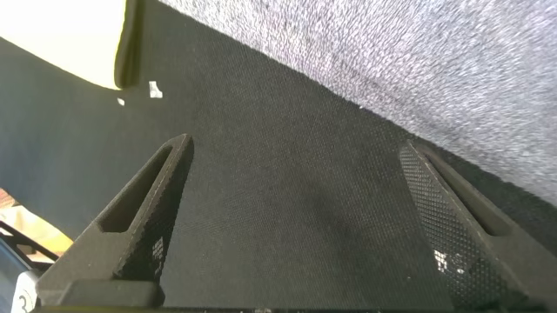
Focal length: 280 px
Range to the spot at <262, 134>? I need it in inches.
Around 7.5 inches.

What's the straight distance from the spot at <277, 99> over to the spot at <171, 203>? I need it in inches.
It's about 4.1 inches.

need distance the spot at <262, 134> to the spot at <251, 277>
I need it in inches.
They're about 4.2 inches apart.

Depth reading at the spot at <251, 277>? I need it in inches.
Depth: 8.3 inches.

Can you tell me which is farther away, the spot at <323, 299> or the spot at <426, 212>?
The spot at <323, 299> is more distant.

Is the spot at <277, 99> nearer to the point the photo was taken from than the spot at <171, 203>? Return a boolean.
false

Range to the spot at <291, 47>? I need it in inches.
Depth: 6.2 inches.

